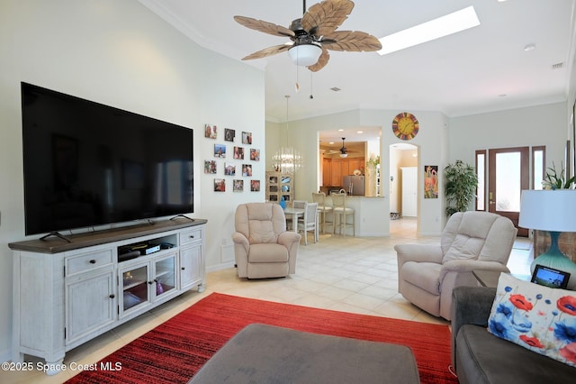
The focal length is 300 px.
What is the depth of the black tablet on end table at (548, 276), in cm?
188.3
